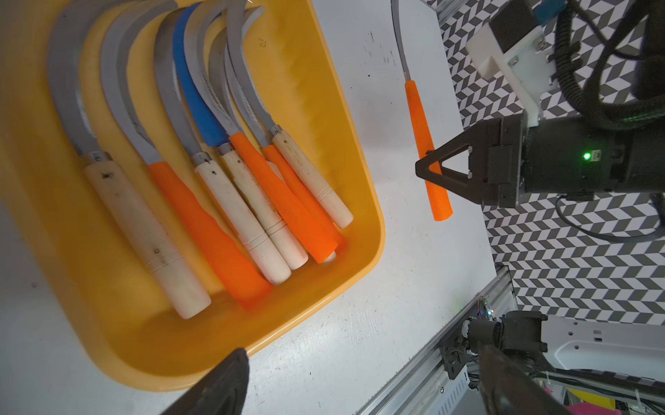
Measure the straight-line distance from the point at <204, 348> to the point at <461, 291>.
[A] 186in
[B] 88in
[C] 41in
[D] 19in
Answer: D
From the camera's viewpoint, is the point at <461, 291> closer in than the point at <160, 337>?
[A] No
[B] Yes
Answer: A
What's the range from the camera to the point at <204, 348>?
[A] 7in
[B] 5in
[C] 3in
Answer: A
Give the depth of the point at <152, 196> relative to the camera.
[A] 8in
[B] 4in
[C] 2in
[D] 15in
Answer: A
